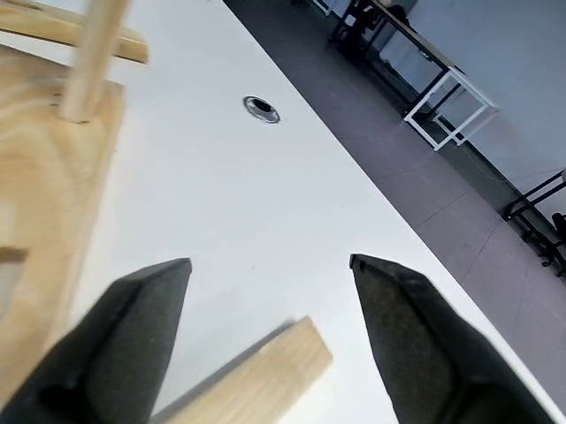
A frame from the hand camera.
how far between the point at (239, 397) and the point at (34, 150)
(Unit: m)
Approximately 0.188 m

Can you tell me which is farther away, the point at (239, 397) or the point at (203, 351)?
The point at (203, 351)

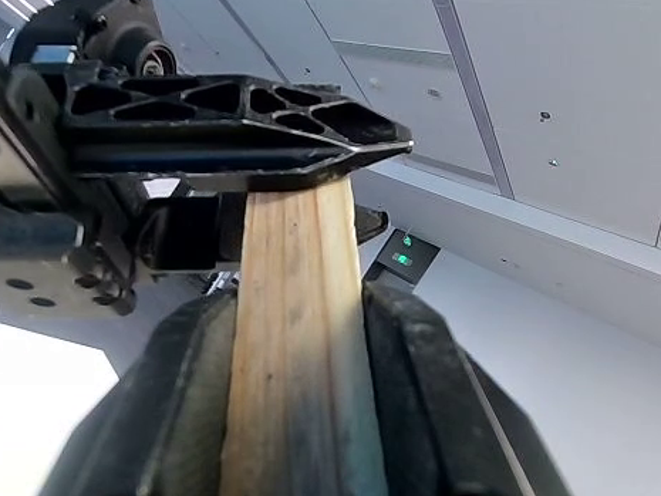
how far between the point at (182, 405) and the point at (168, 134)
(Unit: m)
Approximately 0.071 m

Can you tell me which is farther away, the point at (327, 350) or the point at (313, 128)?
The point at (313, 128)

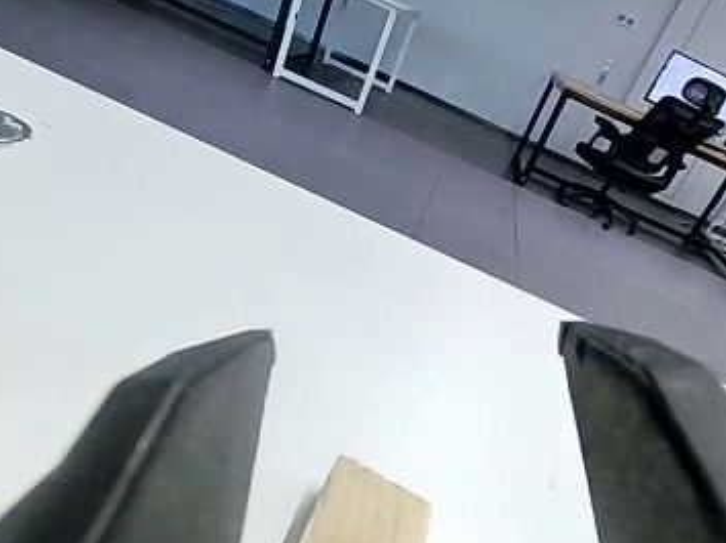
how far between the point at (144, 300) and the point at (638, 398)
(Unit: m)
Approximately 0.228 m

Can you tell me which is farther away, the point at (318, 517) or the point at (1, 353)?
The point at (1, 353)

